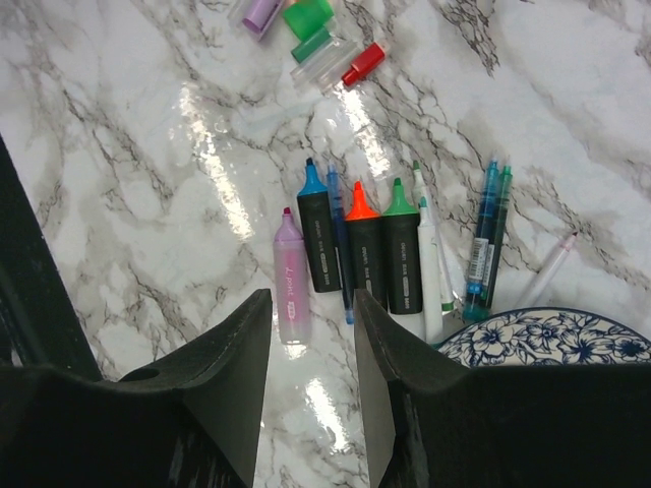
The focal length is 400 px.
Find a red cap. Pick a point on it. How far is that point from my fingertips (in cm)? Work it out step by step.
Where the fingertips would meet: at (311, 299), depth ≈ 14.9 cm
Red cap: at (360, 212), depth ≈ 28.7 cm
Forward = object depth - fingertip depth = 28.7 - 14.9 = 13.8 cm
Right of the fingertips ≈ 2.9 cm
Down from the fingertips ≈ -4.3 cm
Total distance = sqrt(forward^2 + right^2 + down^2) = sqrt(13.8^2 + 2.9^2 + (-4.3)^2) = 14.7 cm
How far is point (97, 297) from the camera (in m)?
0.326
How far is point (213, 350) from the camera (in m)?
0.090
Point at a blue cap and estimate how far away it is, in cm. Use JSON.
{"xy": [312, 187], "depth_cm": 28.9}
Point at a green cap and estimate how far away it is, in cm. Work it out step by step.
Pixel: (399, 207)
Opposite edges: (397, 178), (400, 214)
Apparent size = sqrt((400 - 397)^2 + (214 - 178)^2) = 36 px
Actual size ≈ 2.7 cm
Distance = focal length * actual size / apparent size = 400 * 2.7 / 36 = 30.0 cm
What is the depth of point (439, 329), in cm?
28.9
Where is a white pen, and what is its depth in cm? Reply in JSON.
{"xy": [541, 280], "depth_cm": 29.0}
